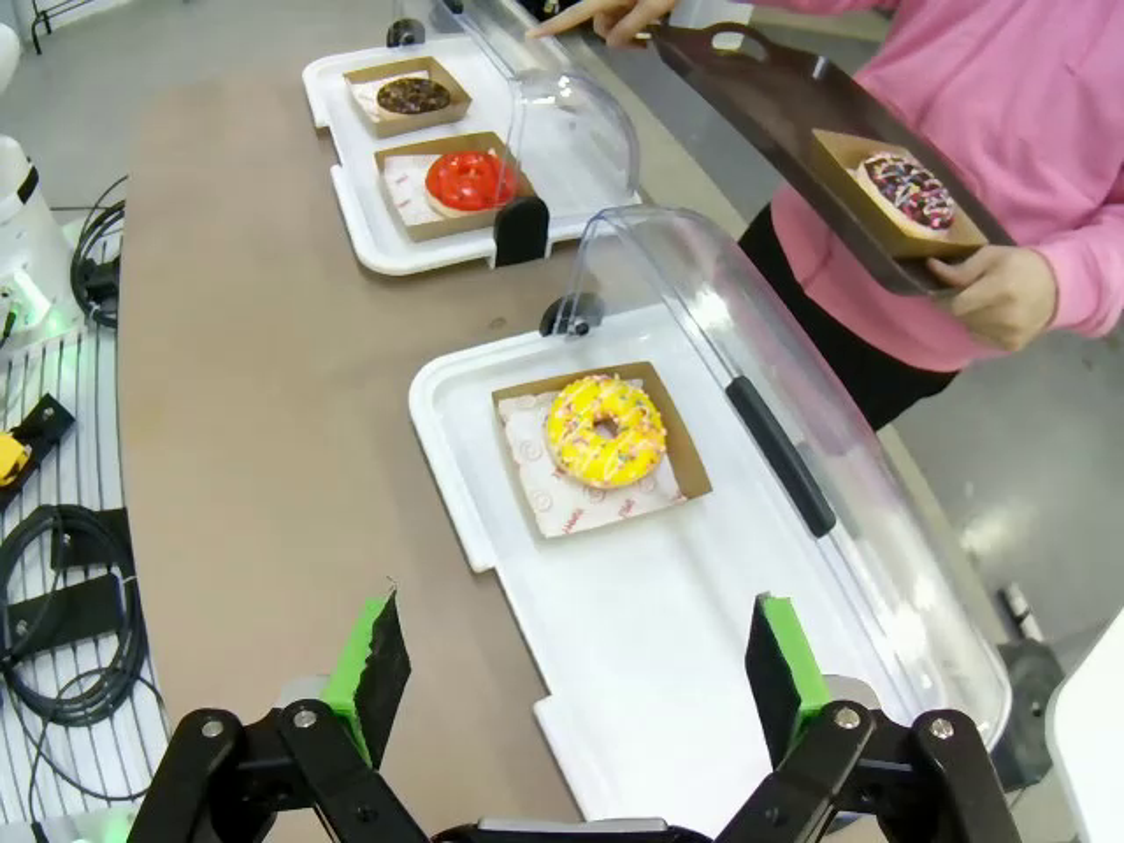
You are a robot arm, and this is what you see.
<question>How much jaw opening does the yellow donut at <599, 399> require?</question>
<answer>Approximately 9.3 centimeters.</answer>
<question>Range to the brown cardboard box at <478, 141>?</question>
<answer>Roughly 66.6 centimeters.</answer>
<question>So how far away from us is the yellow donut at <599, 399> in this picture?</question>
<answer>Approximately 50.0 centimeters.</answer>
